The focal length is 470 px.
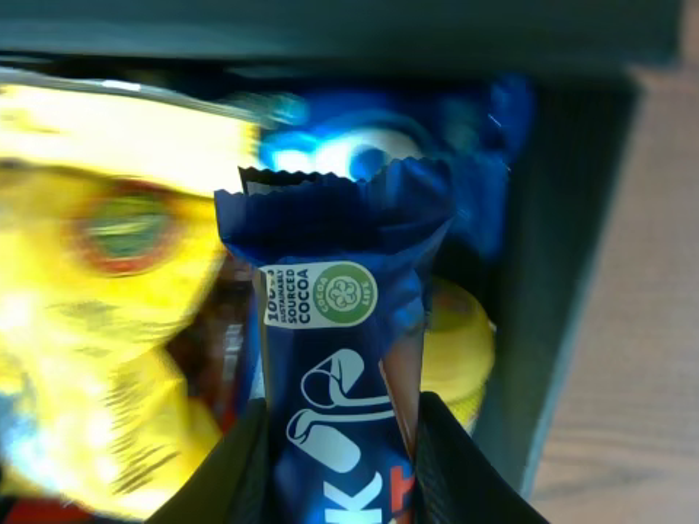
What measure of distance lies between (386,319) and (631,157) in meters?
0.145

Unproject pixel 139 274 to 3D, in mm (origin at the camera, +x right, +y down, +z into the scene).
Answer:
(-60, 4, 133)

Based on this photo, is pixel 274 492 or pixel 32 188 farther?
pixel 32 188

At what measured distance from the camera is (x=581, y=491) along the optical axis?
0.793 ft

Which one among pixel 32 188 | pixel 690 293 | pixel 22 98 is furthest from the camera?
pixel 690 293

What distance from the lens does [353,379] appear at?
7.3 cm

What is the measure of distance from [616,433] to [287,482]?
0.675 ft

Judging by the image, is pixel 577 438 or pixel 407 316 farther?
pixel 577 438

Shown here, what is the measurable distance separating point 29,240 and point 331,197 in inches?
3.97

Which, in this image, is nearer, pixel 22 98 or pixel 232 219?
pixel 232 219

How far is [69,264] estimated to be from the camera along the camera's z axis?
131 mm

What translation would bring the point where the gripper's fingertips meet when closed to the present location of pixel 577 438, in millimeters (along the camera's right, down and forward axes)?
(111, 50, 132)

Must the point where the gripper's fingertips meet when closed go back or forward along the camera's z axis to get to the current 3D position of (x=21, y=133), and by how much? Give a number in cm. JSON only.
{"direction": "forward", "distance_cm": 1.9}

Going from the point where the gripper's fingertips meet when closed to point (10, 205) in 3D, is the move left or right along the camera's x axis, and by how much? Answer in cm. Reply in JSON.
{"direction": "left", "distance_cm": 9.1}

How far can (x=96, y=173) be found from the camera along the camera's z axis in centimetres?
12.7

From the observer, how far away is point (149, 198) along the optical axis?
0.428 feet

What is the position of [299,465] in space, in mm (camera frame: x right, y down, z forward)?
(-8, 32, 75)

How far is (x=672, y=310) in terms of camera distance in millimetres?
196

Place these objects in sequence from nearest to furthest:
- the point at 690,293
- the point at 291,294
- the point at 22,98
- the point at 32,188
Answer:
the point at 291,294, the point at 22,98, the point at 32,188, the point at 690,293

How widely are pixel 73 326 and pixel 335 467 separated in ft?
0.332

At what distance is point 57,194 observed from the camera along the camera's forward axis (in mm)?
127

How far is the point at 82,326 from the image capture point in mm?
136

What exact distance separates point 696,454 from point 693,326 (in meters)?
0.074

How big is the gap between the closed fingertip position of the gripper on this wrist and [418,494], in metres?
0.023

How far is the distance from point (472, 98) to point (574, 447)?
18.2cm

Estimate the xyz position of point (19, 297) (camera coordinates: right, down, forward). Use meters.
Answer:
(-0.095, 0.010, 0.132)

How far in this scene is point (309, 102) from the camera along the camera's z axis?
0.131 metres
